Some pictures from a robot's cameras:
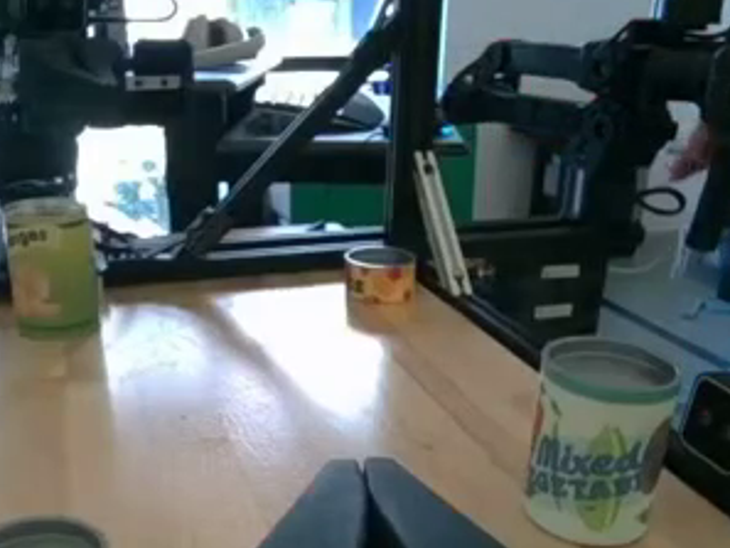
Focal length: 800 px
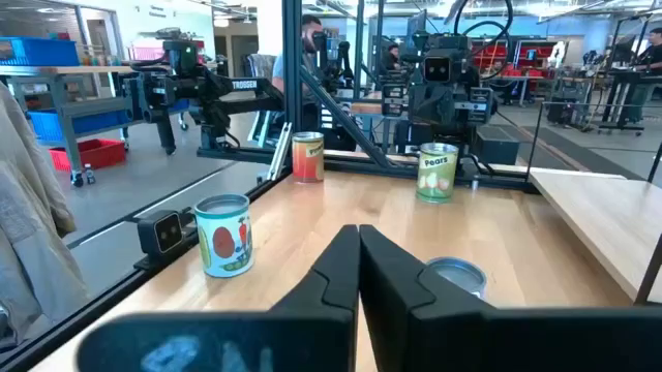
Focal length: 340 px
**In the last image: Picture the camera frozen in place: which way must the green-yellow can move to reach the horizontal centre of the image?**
Left

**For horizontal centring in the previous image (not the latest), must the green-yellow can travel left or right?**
Right

